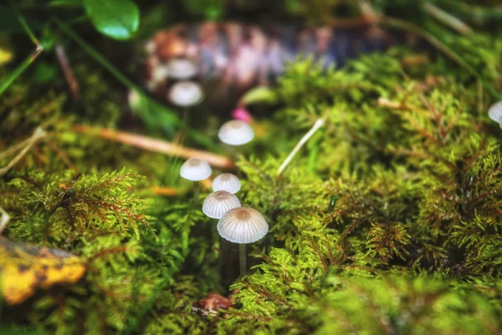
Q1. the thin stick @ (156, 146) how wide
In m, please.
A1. 0.003 m wide.

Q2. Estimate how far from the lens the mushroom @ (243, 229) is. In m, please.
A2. Approximately 0.095 m.

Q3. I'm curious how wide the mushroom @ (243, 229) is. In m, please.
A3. Approximately 0.010 m.

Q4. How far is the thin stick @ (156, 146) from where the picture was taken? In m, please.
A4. Estimated at 0.142 m.

